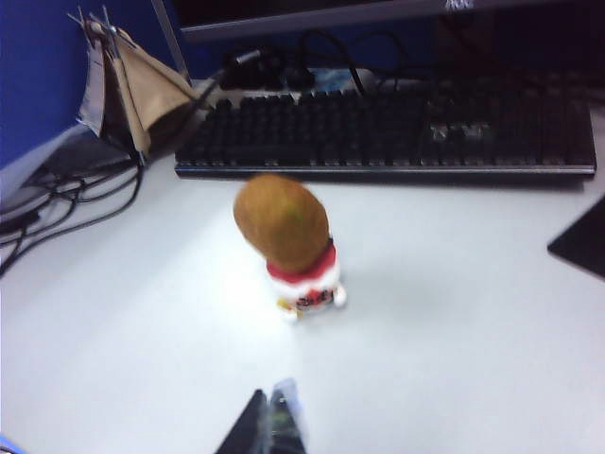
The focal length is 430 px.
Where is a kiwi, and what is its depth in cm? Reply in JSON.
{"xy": [278, 215], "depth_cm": 24.9}
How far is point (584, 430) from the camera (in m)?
0.224
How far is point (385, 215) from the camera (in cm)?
39.7
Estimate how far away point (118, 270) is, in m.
0.412
